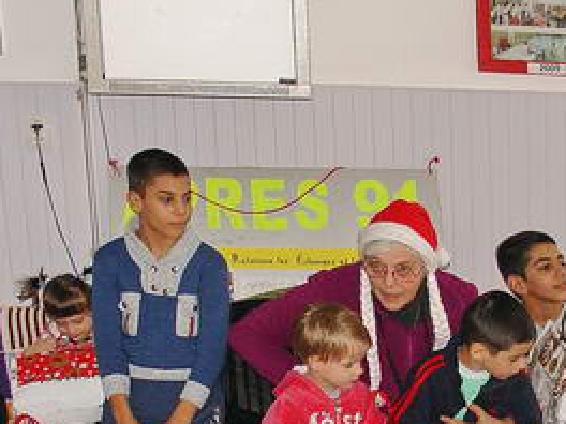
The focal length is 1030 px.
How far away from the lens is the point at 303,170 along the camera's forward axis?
13.2ft

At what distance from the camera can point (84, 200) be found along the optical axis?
4.00 metres

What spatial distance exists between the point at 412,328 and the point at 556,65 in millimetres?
1767

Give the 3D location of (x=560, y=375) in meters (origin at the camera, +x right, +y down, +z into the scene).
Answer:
(0.78, 0.46, 2.84)

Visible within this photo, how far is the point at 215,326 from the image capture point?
2735 millimetres

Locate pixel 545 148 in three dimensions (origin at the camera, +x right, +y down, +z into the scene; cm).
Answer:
(104, -25, 412)

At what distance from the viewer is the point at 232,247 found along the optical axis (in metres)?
3.94

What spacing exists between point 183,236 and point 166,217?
0.38ft

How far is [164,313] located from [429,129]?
1.71 metres

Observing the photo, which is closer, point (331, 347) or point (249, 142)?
point (331, 347)

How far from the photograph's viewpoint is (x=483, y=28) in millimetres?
4076

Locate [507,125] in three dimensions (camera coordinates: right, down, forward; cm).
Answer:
(88, -34, 410)

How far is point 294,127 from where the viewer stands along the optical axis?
403 centimetres

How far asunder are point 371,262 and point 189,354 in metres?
0.54

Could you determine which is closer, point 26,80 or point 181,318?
point 181,318

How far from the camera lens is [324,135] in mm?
4042

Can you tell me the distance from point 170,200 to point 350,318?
0.56m

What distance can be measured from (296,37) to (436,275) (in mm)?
1454

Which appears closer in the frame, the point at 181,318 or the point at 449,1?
the point at 181,318

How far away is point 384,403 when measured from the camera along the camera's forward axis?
2.71 metres

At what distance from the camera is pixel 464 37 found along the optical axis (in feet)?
13.5
